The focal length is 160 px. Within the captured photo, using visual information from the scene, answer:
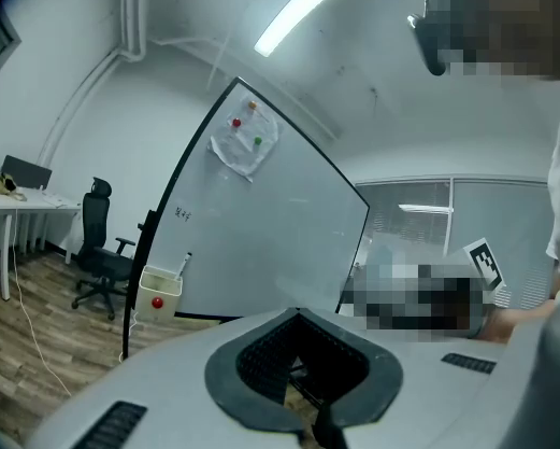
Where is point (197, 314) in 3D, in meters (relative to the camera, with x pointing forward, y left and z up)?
(0.532, 0.315, -0.334)

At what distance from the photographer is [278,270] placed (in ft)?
2.40

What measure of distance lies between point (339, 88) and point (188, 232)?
9.326 feet

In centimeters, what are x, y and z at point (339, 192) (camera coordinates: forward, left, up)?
(92.6, -35.3, 19.6)

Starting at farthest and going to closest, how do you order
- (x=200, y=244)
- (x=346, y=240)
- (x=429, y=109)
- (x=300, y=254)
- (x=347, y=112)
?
(x=347, y=112)
(x=429, y=109)
(x=346, y=240)
(x=300, y=254)
(x=200, y=244)

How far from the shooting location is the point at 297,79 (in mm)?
2088

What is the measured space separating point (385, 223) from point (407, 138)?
125.7 cm

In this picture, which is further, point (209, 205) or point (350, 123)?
point (350, 123)

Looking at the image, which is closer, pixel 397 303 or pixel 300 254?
pixel 397 303

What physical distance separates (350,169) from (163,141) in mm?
2728

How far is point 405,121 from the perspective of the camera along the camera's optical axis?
67.97 inches

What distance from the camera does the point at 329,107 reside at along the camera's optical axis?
238.2 centimetres

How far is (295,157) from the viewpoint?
712mm

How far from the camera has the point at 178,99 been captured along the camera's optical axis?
1857 millimetres

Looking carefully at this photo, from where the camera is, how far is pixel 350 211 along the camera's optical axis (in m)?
1.03

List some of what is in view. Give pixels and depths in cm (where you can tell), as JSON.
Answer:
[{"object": "small white tray", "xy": [156, 290]}, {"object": "whiteboard", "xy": [264, 233], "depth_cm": 66.9}, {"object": "marker", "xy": [184, 263], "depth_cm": 49.0}]

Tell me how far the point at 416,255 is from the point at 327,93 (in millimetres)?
2664

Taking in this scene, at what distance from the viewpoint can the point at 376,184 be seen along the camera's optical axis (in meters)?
1.89
